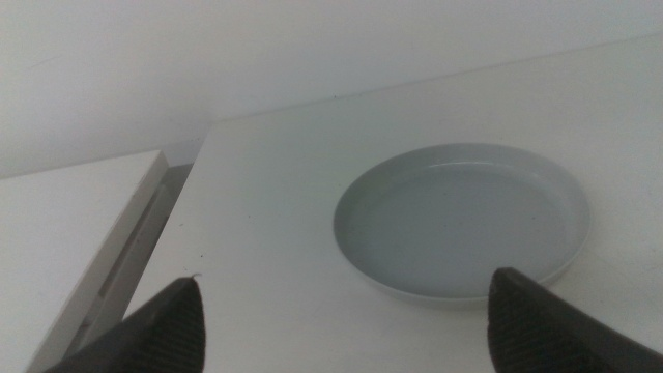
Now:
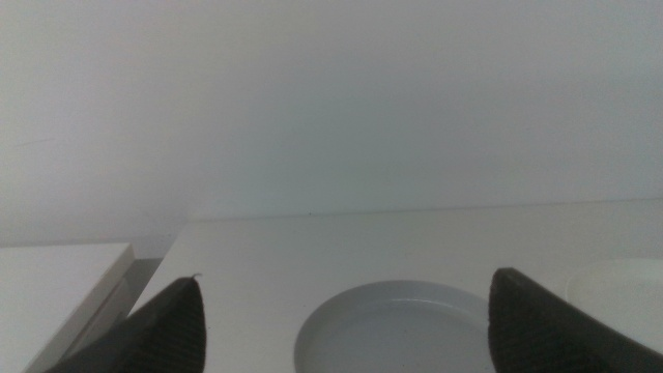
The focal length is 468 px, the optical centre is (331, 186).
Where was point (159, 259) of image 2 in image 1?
[189, 165]
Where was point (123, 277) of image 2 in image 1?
[160, 183]
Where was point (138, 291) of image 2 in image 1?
[175, 197]
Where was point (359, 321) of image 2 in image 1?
[397, 192]
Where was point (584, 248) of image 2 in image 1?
[641, 84]
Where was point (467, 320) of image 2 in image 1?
[512, 175]
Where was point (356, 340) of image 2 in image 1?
[396, 210]
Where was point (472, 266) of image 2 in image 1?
[515, 122]
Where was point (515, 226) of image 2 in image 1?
[561, 73]
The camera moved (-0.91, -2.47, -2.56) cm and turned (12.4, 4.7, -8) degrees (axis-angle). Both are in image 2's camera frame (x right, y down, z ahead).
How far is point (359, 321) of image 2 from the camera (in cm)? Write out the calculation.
Same point in image 1: (397, 192)
Lens distortion: small
Without the rotation = (397, 192) rotated by (-12.4, -4.7, 8) degrees = (351, 301)
Shift in y = 301 − 321 = -20 px
Pixels from centre = 301 − 186 = 115 px
Depth = (focal length × move down − pixels from centre × move ahead) / shift = (468 × (-2.47) − 115 × (-2.56)) / (-20) = (-1155.96 − (-294.4)) / (-20) = -861.56 / (-20) = 43.1 cm
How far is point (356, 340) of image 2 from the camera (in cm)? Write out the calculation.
Same point in image 1: (396, 210)
Lens distortion: small
Without the rotation = (396, 210) rotated by (-12.4, -4.7, 8) degrees = (348, 320)
Shift in y = 320 − 340 = -20 px
Pixels from centre = 320 − 186 = 134 px
Depth = (focal length × move down − pixels from centre × move ahead) / shift = (468 × (-2.47) − 134 × (-2.56)) / (-20) = (-1155.96 − (-343.04)) / (-20) = -812.92 / (-20) = 40.6 cm
